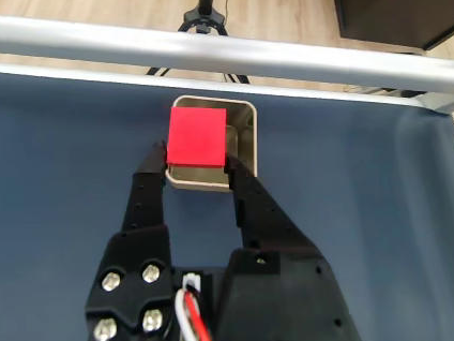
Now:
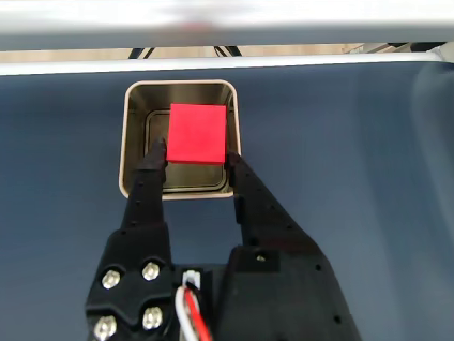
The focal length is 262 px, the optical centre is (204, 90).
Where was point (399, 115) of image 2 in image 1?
[385, 149]
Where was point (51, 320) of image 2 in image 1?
[78, 288]
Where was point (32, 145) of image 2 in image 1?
[78, 139]
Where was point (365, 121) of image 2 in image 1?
[355, 151]
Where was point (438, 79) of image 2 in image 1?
[419, 123]
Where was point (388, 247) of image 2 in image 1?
[367, 261]
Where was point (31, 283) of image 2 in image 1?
[65, 255]
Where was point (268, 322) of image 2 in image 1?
on the gripper
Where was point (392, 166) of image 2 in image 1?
[375, 192]
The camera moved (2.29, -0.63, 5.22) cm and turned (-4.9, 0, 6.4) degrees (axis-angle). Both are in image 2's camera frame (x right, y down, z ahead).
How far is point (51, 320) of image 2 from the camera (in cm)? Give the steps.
In image 1: (78, 288)
Lens distortion: small
Without the rotation = (78, 288) rotated by (4.9, 0, -6.4) degrees = (106, 267)
Parallax in x = 106 - 51 = 55 px
Pixels from centre = 106 - 204 = -98 px
Depth = (focal length * move right - pixels from centre * move ahead) / parallax = (262 * 2.29 - (-98) * 5.22) / 55 = (599.98 - (-511.56)) / 55 = 1111.54 / 55 = 20.2 cm
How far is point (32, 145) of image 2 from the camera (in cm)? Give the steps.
In image 1: (78, 139)
Lens distortion: small
Without the rotation = (78, 139) rotated by (4.9, 0, -6.4) degrees = (85, 130)
Parallax in x = 85 - 32 = 53 px
Pixels from centre = 85 - 204 = -119 px
Depth = (focal length * move right - pixels from centre * move ahead) / parallax = (262 * 2.29 - (-119) * 5.22) / 53 = (599.98 - (-621.18)) / 53 = 1221.16 / 53 = 23.0 cm
